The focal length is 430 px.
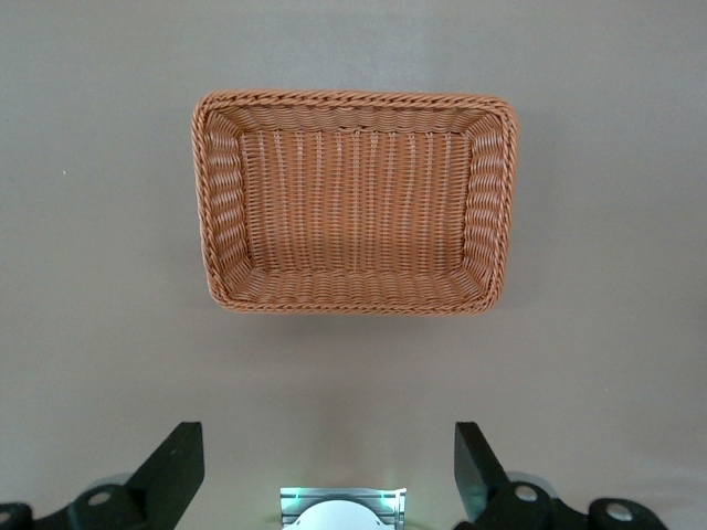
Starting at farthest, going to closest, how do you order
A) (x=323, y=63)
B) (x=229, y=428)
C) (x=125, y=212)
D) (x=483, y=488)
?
(x=229, y=428), (x=125, y=212), (x=323, y=63), (x=483, y=488)

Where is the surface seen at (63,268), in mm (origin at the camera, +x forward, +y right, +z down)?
(548, -379, -1)

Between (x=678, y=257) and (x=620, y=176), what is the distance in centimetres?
14.2

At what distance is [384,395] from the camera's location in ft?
1.985

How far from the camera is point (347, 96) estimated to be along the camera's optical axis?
0.434 metres

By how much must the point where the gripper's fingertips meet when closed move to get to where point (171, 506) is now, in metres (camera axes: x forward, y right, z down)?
(-0.038, -0.045, 0.008)

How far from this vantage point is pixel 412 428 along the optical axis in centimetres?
62.1

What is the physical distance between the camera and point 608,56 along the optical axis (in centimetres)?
48.6

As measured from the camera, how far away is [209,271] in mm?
485

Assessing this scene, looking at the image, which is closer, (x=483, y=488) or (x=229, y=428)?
(x=483, y=488)

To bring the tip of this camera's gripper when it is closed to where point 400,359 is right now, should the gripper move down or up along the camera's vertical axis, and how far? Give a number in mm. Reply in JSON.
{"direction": "down", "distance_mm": 61}

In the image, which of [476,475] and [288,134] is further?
[288,134]

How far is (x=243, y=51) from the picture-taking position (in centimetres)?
48.0

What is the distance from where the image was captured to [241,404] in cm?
60.6

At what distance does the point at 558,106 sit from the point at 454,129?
0.128m

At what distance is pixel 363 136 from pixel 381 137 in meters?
0.021

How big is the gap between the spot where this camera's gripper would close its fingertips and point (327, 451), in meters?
0.510

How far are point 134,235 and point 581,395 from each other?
64.7 centimetres

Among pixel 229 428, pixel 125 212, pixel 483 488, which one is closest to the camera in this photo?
pixel 483 488

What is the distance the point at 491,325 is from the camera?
57.7 cm

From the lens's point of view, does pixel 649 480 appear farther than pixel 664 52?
Yes

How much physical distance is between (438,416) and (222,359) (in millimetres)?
315

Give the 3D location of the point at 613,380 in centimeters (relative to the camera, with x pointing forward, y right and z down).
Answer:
(60.3, 36.4, 15.7)

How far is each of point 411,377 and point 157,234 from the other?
38.5 cm

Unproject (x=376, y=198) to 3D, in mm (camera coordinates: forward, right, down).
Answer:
(523, 23, -87)

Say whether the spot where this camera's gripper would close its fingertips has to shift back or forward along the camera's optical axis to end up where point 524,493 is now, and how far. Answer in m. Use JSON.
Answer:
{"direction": "back", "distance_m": 0.061}

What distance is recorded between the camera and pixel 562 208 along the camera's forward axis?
534 mm
